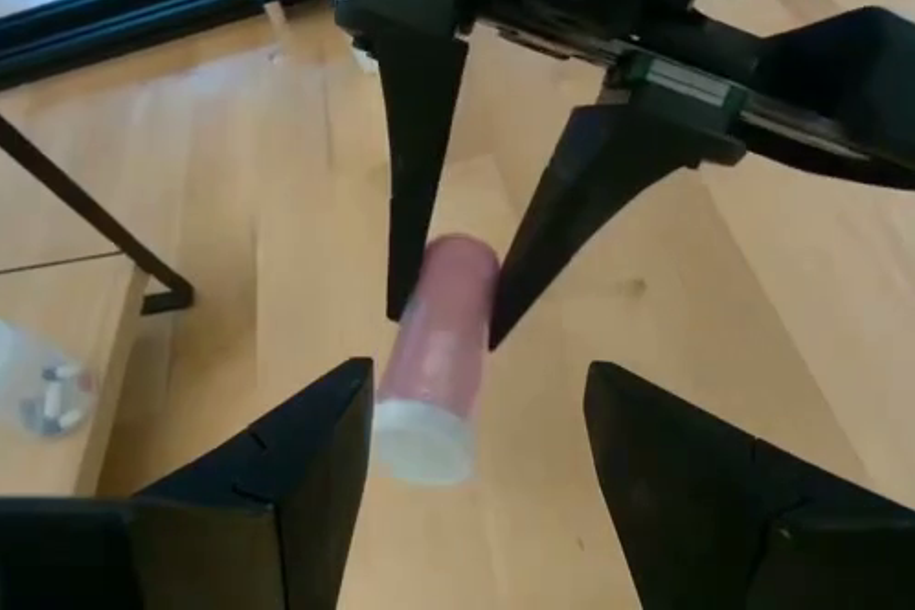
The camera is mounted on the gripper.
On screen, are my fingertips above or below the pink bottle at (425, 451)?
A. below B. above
B
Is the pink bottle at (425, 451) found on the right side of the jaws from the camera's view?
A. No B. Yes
A
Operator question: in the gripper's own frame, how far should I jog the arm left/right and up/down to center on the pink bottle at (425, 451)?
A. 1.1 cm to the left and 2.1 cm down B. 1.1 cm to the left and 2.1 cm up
A
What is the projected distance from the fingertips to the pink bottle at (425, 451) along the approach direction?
1.0 cm.
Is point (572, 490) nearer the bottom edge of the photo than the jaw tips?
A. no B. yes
B
